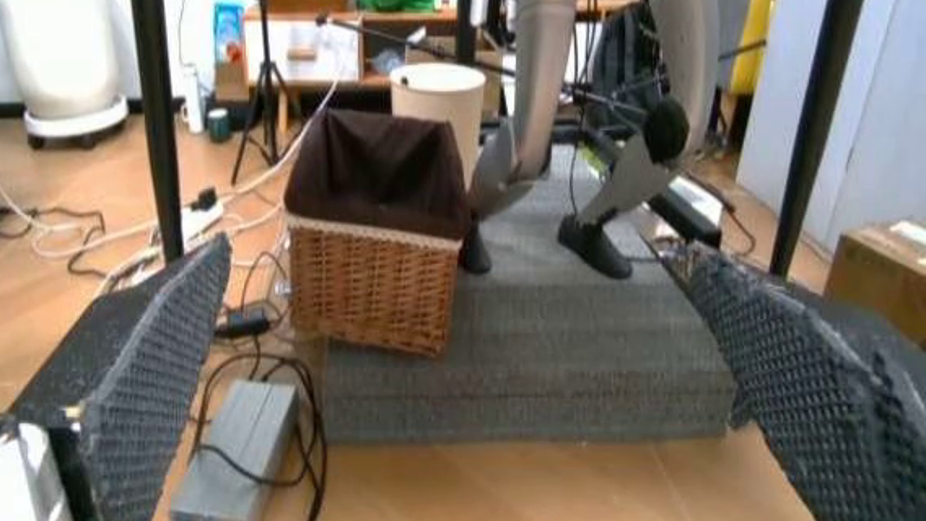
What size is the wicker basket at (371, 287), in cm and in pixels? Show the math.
True size ≈ 28.6 cm
Edges: (291, 275), (451, 299)
Size in the image = √((451 − 291)² + (299 − 275)²) = 162 px
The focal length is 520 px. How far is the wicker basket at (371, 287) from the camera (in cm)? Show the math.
Depth = focal length × true size ÷ size in the image = 520 × 28.6 ÷ 162 = 91.8 cm
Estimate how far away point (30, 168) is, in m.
2.024
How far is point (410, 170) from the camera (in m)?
1.273
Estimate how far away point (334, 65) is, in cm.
220.4
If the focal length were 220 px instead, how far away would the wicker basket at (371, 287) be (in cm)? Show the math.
Depth = focal length × true size ÷ size in the image = 220 × 28.6 ÷ 162 = 38.8 cm
